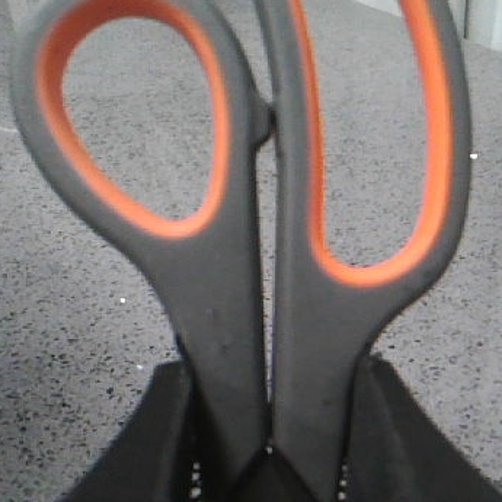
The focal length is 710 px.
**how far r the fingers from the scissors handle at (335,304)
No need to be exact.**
Close to 0.03m.

